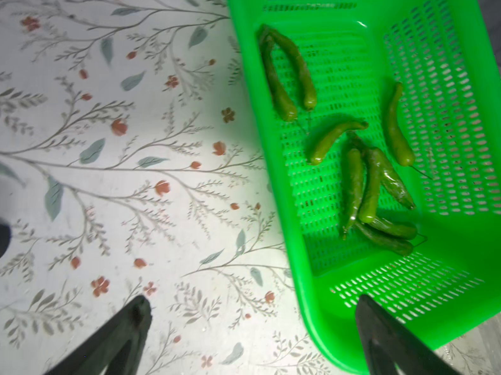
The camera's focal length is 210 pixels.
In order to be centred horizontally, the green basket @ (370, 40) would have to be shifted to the left.
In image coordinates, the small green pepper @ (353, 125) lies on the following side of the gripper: right.
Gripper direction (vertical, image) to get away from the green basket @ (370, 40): down.
